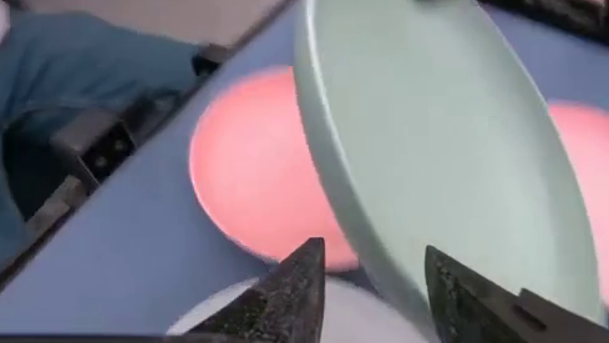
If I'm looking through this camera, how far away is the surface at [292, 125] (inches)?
14.0
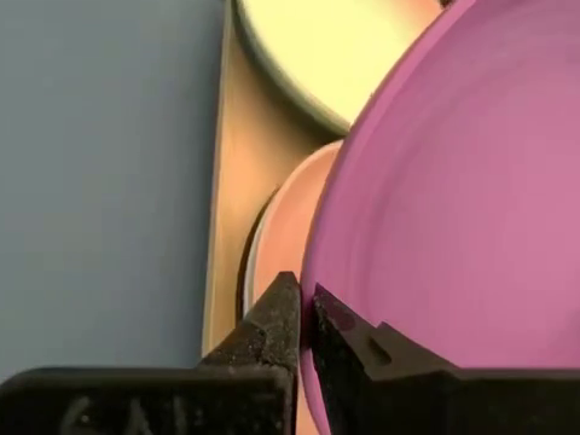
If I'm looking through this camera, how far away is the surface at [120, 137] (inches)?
9.7
